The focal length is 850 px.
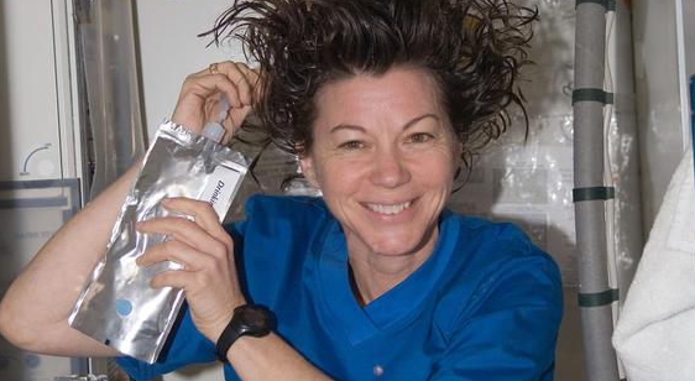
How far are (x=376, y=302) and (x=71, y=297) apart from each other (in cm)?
40

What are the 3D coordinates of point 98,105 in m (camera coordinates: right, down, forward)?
(-0.39, -0.13, 1.32)

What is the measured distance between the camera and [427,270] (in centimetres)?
112

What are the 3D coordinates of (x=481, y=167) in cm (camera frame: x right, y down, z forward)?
(23, -4, 147)

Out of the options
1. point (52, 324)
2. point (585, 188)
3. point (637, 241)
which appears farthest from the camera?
point (637, 241)

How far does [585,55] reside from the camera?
0.96 meters

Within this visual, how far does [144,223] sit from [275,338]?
203 millimetres

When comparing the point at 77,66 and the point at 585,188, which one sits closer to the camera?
the point at 585,188

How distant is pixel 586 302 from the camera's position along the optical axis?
0.93 metres

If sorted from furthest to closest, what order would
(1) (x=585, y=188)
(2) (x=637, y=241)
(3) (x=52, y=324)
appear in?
(2) (x=637, y=241)
(3) (x=52, y=324)
(1) (x=585, y=188)

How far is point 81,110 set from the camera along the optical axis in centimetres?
131

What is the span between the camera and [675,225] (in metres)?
0.74

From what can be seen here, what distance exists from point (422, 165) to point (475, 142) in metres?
0.39

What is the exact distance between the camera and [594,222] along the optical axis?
37.2 inches

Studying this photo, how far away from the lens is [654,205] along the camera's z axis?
1.40 metres

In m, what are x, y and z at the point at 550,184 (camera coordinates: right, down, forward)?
(0.35, -0.01, 1.45)

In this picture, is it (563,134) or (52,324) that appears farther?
(563,134)

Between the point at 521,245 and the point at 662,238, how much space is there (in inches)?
14.2

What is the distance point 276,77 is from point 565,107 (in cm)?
55

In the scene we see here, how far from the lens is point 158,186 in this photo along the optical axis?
3.44 feet

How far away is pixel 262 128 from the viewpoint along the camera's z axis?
49.0 inches

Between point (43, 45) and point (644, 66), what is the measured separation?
97 centimetres

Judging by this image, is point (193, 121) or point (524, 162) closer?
point (193, 121)
